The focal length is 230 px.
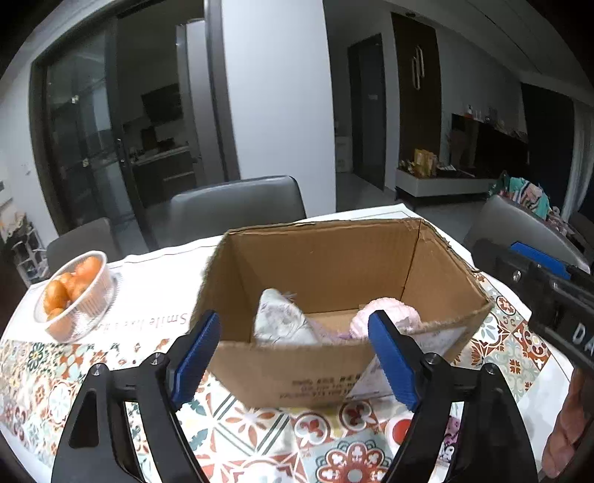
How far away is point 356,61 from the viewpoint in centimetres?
229.0

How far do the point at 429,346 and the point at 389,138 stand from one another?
2.751 metres

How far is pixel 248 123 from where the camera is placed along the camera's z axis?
1.106 metres

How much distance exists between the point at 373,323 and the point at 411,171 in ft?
8.064

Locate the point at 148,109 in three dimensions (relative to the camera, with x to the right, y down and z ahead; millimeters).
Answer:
(-2129, -2098, 2332)

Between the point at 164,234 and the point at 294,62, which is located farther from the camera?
the point at 164,234

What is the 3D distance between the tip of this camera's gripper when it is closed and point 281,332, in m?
0.072

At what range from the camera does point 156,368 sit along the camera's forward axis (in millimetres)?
66

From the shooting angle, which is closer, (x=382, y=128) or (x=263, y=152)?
(x=263, y=152)

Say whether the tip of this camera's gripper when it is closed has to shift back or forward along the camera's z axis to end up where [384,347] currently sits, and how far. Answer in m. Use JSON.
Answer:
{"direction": "back", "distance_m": 0.037}

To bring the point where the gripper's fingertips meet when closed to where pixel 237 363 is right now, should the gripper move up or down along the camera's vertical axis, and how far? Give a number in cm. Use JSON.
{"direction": "down", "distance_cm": 4.1}

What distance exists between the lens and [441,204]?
226.5 centimetres

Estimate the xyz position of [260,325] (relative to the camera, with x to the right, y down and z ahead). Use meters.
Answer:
(-0.030, 0.064, 0.194)

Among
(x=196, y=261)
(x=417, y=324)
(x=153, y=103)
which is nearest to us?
(x=417, y=324)

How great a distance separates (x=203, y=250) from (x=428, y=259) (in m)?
0.458

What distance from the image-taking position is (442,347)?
144mm

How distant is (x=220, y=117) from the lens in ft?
3.453

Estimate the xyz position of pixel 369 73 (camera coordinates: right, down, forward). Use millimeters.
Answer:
(968, -2315, 2149)

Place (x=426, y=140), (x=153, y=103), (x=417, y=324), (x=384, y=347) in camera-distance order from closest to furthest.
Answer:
1. (x=384, y=347)
2. (x=417, y=324)
3. (x=426, y=140)
4. (x=153, y=103)

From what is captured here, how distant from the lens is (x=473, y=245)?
452 mm

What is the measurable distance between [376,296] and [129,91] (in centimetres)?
390.2

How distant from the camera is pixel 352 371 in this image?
151 mm

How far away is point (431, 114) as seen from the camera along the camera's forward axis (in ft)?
6.321

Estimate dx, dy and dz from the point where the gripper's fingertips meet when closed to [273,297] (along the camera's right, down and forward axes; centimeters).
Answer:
(-1.9, 0.8, 8.4)

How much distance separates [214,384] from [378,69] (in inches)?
122.53

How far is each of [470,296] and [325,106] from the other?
1.329 m

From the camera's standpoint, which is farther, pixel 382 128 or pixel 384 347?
pixel 382 128
